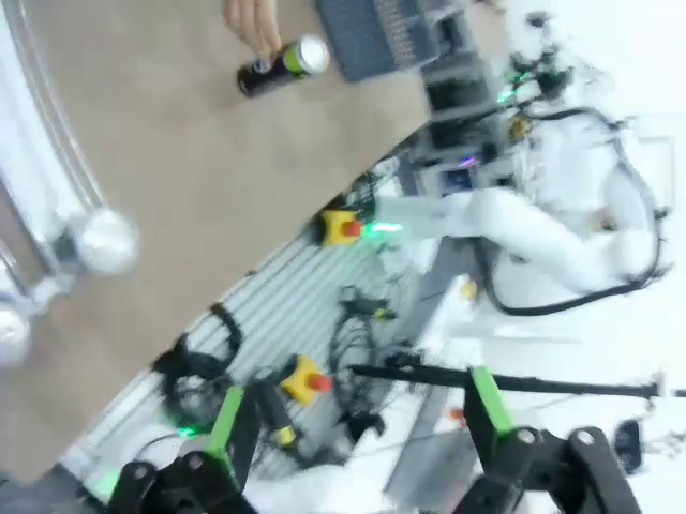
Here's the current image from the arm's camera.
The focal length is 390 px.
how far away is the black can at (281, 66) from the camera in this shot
around 47.9 cm

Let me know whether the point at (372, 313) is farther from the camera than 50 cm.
yes

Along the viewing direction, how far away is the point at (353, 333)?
around 100.3 cm

